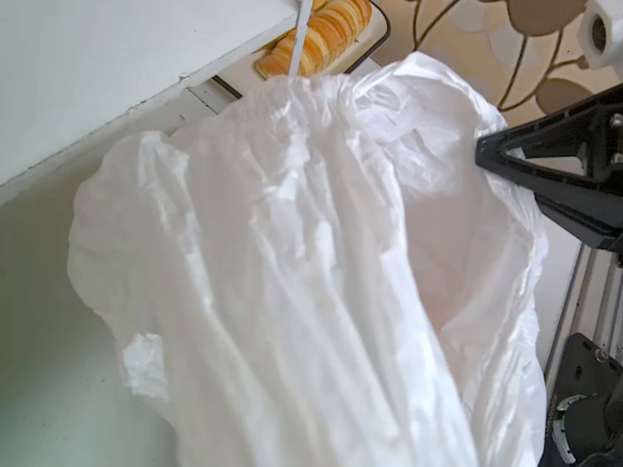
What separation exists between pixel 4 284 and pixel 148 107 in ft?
0.629

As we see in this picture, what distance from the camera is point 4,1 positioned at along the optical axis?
0.825ft

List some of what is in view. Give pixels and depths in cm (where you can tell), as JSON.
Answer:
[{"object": "bag", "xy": [312, 282]}, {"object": "shelf", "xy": [35, 53], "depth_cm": 24.1}]

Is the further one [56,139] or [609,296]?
[609,296]

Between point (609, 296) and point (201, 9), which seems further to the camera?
point (609, 296)

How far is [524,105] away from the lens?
1.739 ft

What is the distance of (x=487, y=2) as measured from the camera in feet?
1.591

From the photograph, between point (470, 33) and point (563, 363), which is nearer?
point (563, 363)

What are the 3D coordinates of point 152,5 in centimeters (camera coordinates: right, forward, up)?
(-9.2, 27.4, 12.8)

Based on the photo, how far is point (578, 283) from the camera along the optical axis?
462 mm

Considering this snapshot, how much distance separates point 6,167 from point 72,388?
0.567 ft

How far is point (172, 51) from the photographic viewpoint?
26.1 centimetres

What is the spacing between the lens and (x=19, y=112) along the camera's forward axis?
0.736 feet

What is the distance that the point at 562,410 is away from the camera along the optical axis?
0.364m

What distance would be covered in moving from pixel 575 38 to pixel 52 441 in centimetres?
59.5

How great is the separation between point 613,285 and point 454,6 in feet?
1.259

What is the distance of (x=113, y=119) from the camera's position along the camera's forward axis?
23.3 cm

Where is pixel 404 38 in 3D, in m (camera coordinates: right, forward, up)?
(0.134, 0.583, 0.257)
